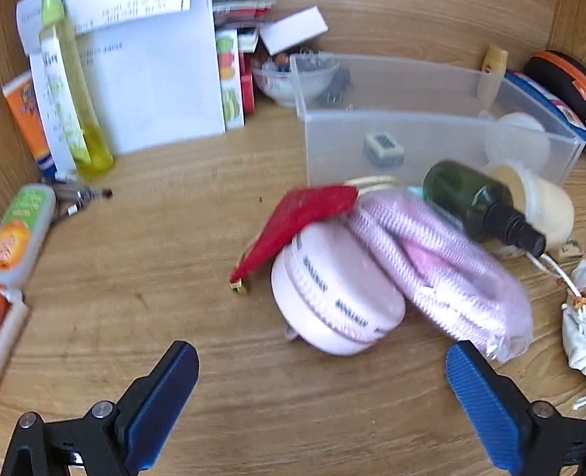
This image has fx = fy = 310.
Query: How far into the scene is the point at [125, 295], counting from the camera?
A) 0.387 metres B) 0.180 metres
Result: B
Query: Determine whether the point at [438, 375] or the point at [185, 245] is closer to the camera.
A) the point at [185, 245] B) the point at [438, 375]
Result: B
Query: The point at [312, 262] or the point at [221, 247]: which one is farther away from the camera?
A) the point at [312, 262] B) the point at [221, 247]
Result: B
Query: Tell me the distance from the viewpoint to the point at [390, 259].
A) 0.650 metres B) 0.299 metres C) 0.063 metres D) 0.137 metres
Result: D
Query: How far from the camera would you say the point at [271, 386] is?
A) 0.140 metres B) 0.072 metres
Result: A
